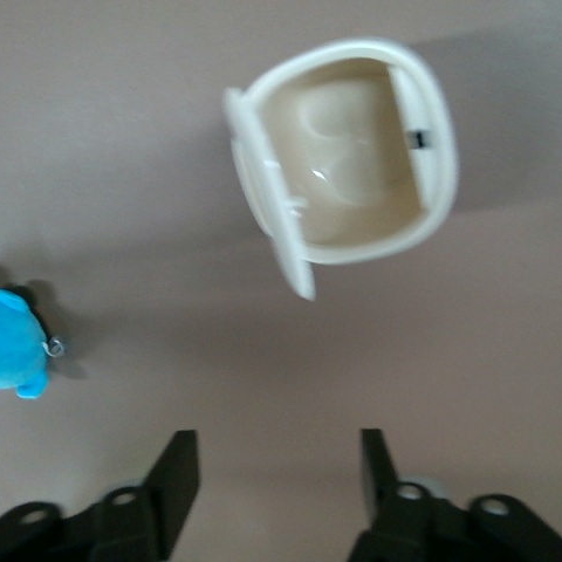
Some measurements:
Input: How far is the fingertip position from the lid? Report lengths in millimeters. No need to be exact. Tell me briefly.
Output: About 178 millimeters straight-line.
